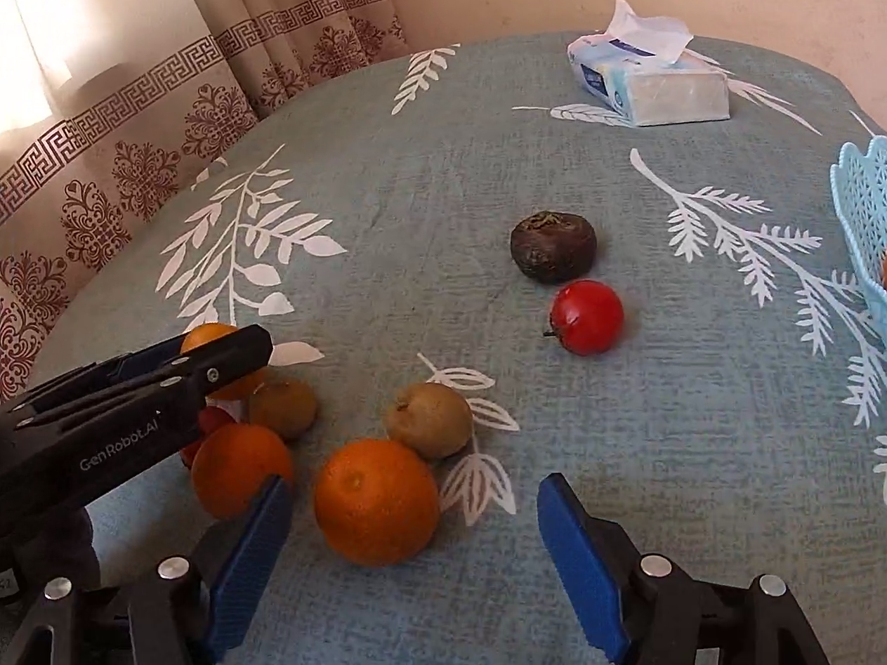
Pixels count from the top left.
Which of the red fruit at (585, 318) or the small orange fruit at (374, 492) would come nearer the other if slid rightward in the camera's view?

The small orange fruit

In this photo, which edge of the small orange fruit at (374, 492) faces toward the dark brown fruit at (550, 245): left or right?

Right

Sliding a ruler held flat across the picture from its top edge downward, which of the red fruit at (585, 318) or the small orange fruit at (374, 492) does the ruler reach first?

The red fruit

